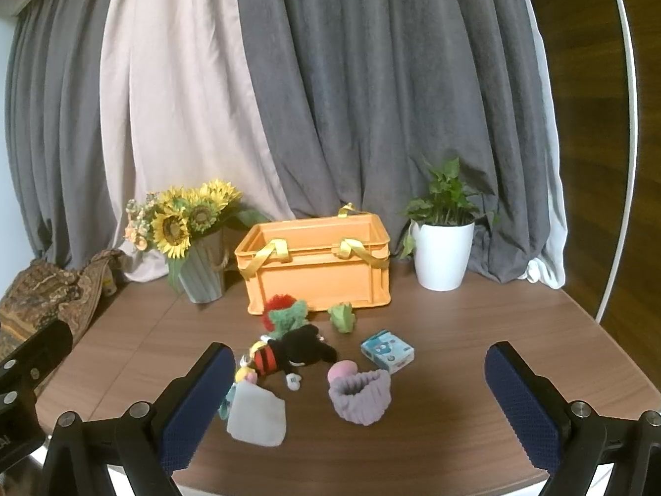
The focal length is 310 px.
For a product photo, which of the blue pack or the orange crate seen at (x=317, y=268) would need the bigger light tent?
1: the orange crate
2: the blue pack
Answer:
1
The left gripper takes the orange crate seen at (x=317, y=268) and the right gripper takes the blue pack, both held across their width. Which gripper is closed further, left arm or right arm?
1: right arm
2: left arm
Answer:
1
